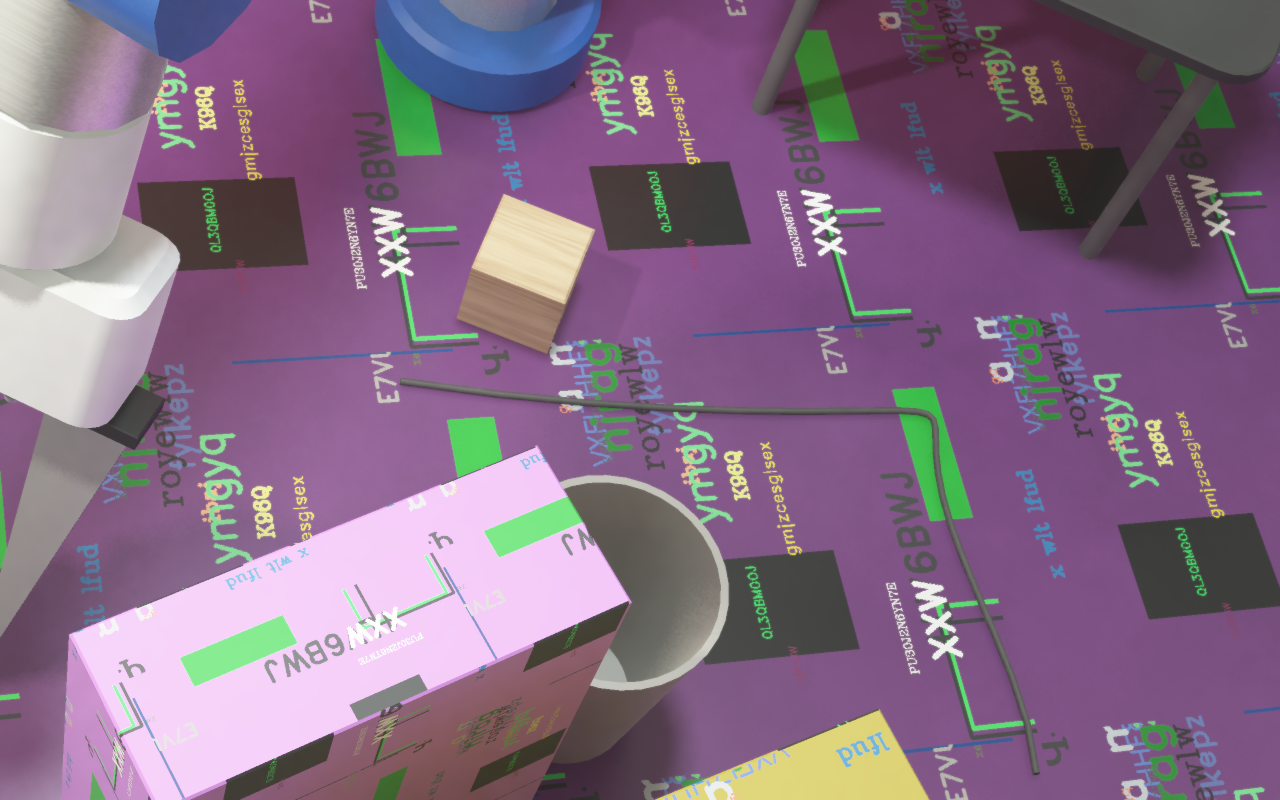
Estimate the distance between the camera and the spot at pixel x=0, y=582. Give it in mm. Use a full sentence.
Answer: The range from the camera to the spot at pixel x=0, y=582 is 788 millimetres.
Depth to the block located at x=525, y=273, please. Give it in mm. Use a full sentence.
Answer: The camera is separated from the block located at x=525, y=273 by 982 millimetres.
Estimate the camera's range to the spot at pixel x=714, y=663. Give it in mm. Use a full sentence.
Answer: The camera sees the spot at pixel x=714, y=663 at a depth of 956 millimetres.
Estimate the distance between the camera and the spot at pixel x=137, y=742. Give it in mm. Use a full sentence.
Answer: In camera coordinates, the spot at pixel x=137, y=742 has a depth of 662 millimetres.
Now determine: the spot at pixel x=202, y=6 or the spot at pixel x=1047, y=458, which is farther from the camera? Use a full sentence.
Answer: Given the spot at pixel x=202, y=6 and the spot at pixel x=1047, y=458, the farther one from the lens is the spot at pixel x=1047, y=458.
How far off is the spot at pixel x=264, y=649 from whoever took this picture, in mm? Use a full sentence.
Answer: From where the picture was taken, the spot at pixel x=264, y=649 is about 685 millimetres away.
